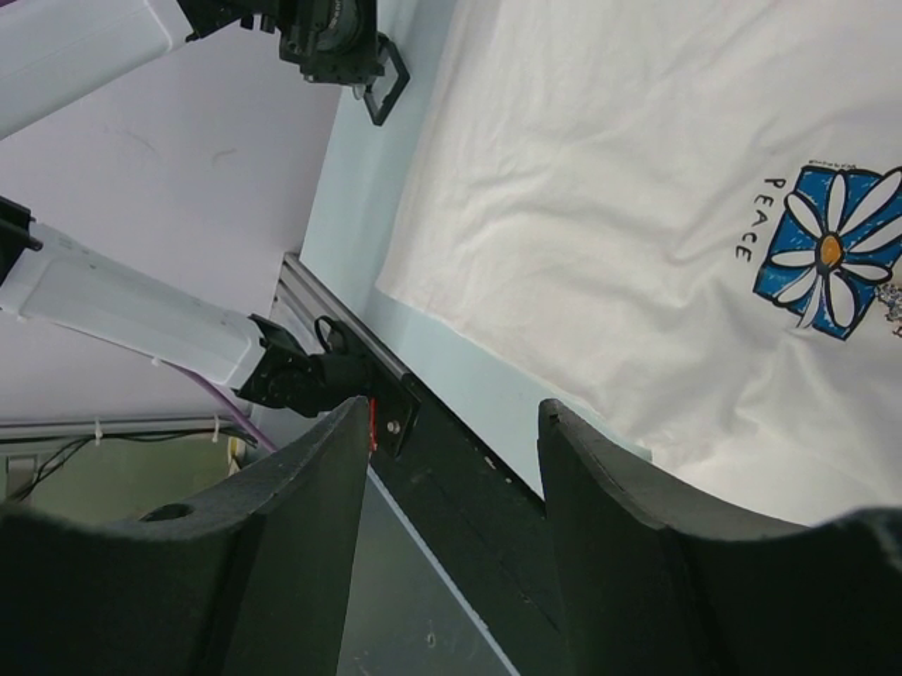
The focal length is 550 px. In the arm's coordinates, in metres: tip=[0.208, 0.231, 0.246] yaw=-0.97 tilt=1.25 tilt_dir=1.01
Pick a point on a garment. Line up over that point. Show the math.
Garment: pixel (650, 210)
Going straight down, the gripper lands at: (777, 415)
Gap right in the image ≈ -0.065 m
Gap up in the image ≈ 0.135 m
Image right, in the arm's axes = (cos(yaw), sin(yaw)) = (cos(-0.97), sin(-0.97)) = (0.565, -0.825)
Image up, in the arm's axes = (-sin(yaw), cos(yaw)) = (0.825, 0.565)
Move = gap right · image right + gap up · image up = -0.065 · (0.565, -0.825) + 0.135 · (0.825, 0.565) = (0.075, 0.130) m
Goal = tip + move = (0.208, 0.231) + (0.075, 0.130) = (0.283, 0.361) m
Distance to move = √(0.075² + 0.130²) = 0.150 m
Lined up already (within 0.02 m)? 0.150 ≥ 0.02, so no
